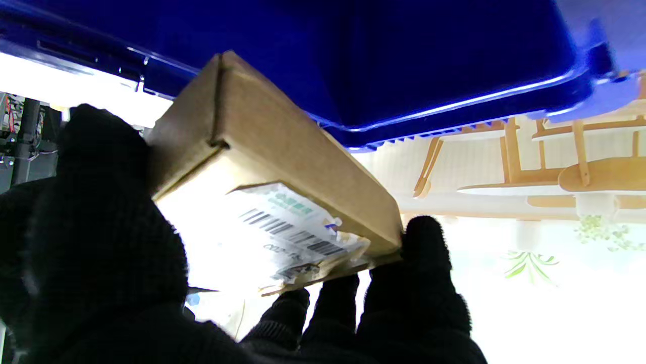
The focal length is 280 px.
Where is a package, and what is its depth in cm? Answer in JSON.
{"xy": [281, 213], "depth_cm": 8.9}
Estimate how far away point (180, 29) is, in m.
0.170
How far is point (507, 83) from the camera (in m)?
0.158
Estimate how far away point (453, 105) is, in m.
0.185
